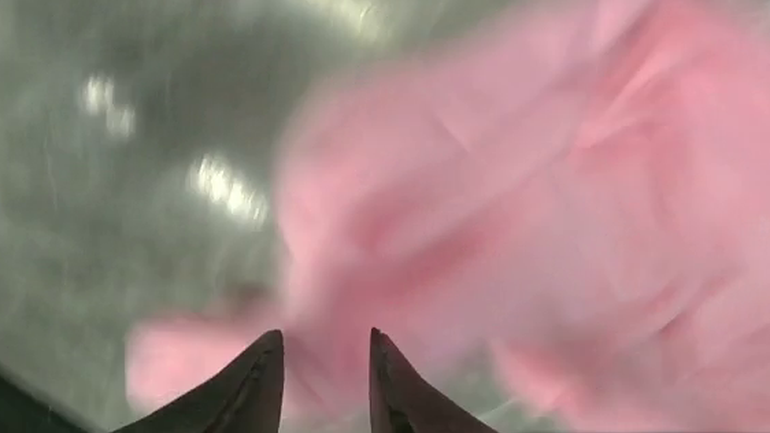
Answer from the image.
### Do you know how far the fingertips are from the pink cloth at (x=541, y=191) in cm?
17.3 centimetres

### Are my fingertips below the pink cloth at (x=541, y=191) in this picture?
yes

